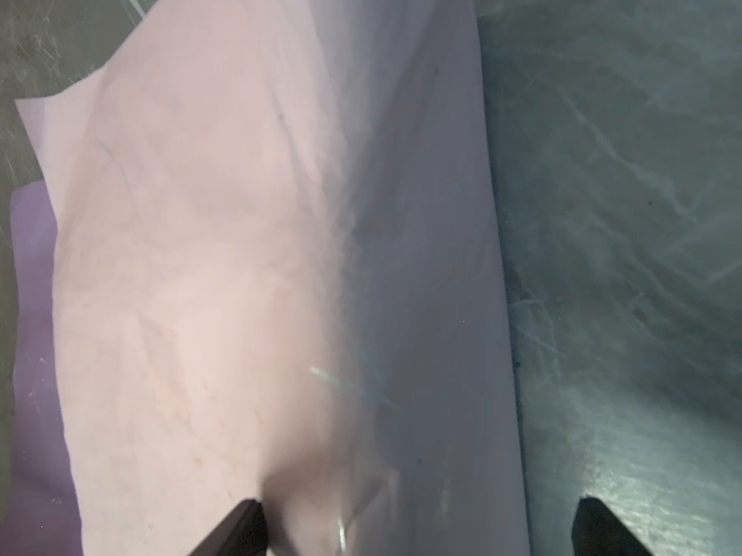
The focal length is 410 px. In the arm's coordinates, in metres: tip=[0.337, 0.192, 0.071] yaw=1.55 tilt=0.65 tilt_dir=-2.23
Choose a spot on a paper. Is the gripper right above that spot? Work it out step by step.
Paper: at (280, 413)
Going straight down, the gripper lands at: (505, 422)
Offset right in the picture: about -0.024 m
Offset up in the picture: about 0.023 m
Picture right, in the arm's axes = (cos(yaw), sin(yaw)) = (cos(1.55), sin(1.55)) = (0.021, 1.000)
Picture up, in the arm's axes = (-sin(yaw), cos(yaw)) = (-1.000, 0.021)
Move = offset right * picture right + offset up * picture up = -0.024 * (0.021, 1.000) + 0.023 * (-1.000, 0.021) = (-0.024, -0.024) m
Goal = tip + move = (0.337, 0.192) + (-0.024, -0.024) = (0.313, 0.168) m
Distance to move = sqrt((-0.024)^2 + (-0.024)^2) = 0.034 m
Lined up (within 0.02 m)? 0.034 >= 0.02, so no
